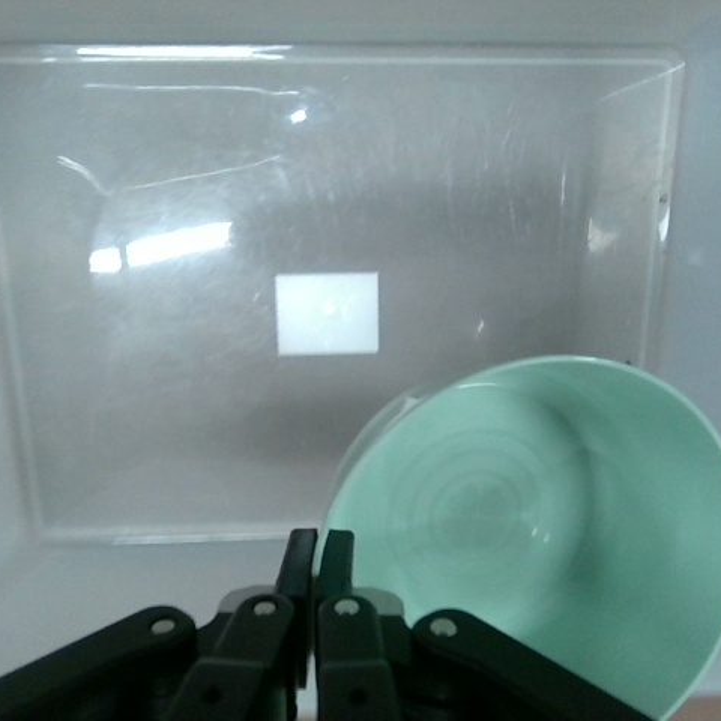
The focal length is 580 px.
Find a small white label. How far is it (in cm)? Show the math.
Position in the image: (326, 311)
Endpoints: (277, 314), (377, 314)
Apparent span = 377 - 277 = 100 px
Actual span ≈ 4.5 cm
Depth = focal length · actual span / apparent span = 580 · 4.5 / 100 = 26.1 cm
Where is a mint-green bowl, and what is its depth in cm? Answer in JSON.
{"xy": [553, 496], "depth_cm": 20.5}
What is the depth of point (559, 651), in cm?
19.1
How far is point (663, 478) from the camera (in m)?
0.178
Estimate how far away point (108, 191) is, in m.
0.243
